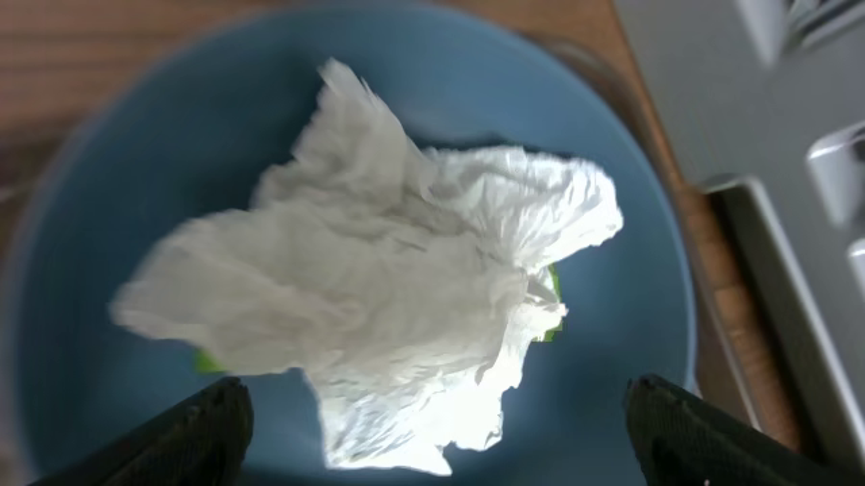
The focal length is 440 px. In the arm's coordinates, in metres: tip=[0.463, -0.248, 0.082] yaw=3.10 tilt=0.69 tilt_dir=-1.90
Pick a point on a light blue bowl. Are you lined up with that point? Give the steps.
Light blue bowl: pixel (164, 162)
Going straight down, the gripper lands at: (400, 378)
Gap right in the image ≈ -0.076 m
Gap up in the image ≈ 0.065 m
Image right, in the arm's axes = (cos(yaw), sin(yaw)) = (cos(3.10), sin(3.10)) = (-0.999, 0.042)
Image up, in the arm's axes = (-sin(yaw), cos(yaw)) = (-0.042, -0.999)
Move = gap right × image right + gap up × image up = -0.076 × (-0.999, 0.042) + 0.065 × (-0.042, -0.999) = (0.073, -0.068) m
New position = tip + move = (0.463, -0.248) + (0.073, -0.068) = (0.536, -0.316) m
Distance to move = √(0.073² + (-0.068)²) = 0.100 m
Lined up (within 0.02 m)? 0.100 ≥ 0.02, so no
